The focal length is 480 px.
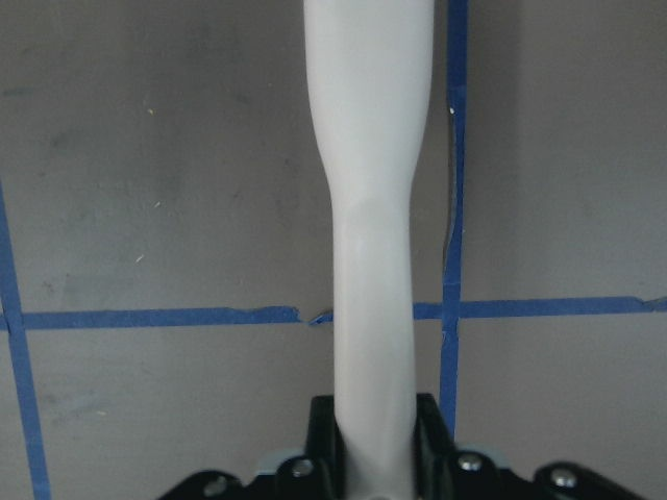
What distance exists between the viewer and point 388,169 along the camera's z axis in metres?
0.148

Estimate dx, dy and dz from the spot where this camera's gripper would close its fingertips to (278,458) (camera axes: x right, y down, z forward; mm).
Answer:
(-44, 61, 116)

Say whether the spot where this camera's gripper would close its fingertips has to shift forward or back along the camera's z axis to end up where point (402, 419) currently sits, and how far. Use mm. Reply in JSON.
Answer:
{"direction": "back", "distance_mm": 22}

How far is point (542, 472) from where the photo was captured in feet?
0.356

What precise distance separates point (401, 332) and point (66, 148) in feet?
0.655

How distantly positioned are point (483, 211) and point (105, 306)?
207 mm

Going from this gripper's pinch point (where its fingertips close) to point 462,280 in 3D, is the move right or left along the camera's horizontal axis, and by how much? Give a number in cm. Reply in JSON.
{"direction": "right", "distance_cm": 5.7}

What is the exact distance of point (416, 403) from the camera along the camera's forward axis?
0.145 m

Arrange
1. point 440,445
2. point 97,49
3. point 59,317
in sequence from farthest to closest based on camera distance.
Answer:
1. point 59,317
2. point 97,49
3. point 440,445

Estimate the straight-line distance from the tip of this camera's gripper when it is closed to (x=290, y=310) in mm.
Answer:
112

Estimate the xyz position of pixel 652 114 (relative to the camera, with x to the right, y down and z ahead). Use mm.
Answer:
(163, -70, 246)

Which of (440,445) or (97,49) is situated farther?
(97,49)

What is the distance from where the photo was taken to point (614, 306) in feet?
0.878

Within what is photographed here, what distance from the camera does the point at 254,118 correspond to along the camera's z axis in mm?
242

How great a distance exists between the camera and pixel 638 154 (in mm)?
250

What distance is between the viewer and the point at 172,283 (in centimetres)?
25.8

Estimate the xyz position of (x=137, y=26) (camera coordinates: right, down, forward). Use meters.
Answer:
(-0.095, -0.108, 0.232)

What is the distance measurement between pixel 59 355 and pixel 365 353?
0.676 feet

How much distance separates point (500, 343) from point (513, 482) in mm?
167

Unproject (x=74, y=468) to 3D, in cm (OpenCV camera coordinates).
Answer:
(-15.1, 12.6, 28.0)

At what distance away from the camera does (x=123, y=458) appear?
27.9 centimetres

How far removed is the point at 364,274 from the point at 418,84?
2.65 inches

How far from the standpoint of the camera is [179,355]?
0.267m

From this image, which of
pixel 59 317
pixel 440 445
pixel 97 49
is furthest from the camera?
pixel 59 317

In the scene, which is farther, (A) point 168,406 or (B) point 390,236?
(A) point 168,406

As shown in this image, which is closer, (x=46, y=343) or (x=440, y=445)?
(x=440, y=445)

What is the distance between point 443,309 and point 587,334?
0.084 m
